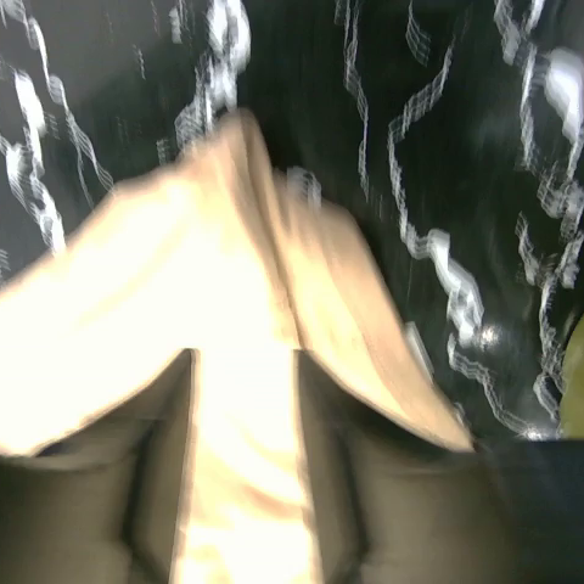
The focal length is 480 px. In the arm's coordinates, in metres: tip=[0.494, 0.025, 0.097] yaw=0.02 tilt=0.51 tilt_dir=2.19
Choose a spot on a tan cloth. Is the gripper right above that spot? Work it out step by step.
Tan cloth: at (205, 256)
Spot straight below the gripper: (298, 264)
Error right in the image ≈ -0.045 m
Error up in the image ≈ 0.000 m
Image right, in the arm's axes = (cos(yaw), sin(yaw)) = (cos(0.02), sin(0.02)) = (1.000, 0.020)
Image up, in the arm's axes = (-sin(yaw), cos(yaw)) = (-0.020, 1.000)
Move = error right × image right + error up × image up = -0.045 × (1.000, 0.020) + 0.000 × (-0.020, 1.000) = (-0.045, -0.001) m
Goal = tip + move = (0.494, 0.025) + (-0.045, -0.001) = (0.449, 0.024) m
Distance to move = √((-0.045)² + (-0.001)²) = 0.045 m
Lined up (within 0.02 m)? 0.045 ≥ 0.02, so no
